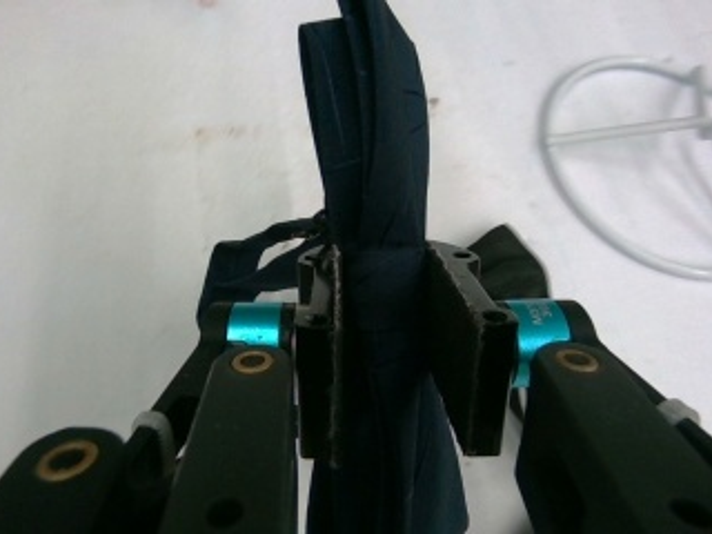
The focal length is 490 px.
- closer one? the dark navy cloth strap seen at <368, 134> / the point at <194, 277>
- Comparing the dark navy cloth strap seen at <368, 134> with the point at <194, 277>, the nearer to the camera is the dark navy cloth strap seen at <368, 134>.
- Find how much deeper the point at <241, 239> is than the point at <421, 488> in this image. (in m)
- The extra depth of the point at <241, 239> over the point at <421, 488> is 0.106 m.
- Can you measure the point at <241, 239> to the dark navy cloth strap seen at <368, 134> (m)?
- The point at <241, 239> and the dark navy cloth strap seen at <368, 134> are 0.124 m apart.
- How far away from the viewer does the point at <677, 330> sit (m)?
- The z-distance from the camera to the point at <677, 330> is 0.218 m.
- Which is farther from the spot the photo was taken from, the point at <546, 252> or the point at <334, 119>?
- Comparing the point at <546, 252> with the point at <334, 119>, the object at greater depth is the point at <546, 252>.
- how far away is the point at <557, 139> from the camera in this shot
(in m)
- Relative to the camera, the point at <557, 139> sits at a depth of 0.251 m.
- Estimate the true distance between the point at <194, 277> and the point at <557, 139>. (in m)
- Measured in 3D, the distance from the point at <194, 277> to the point at <557, 139> is 0.191 m.
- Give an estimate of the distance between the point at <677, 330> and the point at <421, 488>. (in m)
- Between the point at <677, 330> and the point at <421, 488>, the distance is 0.176 m.
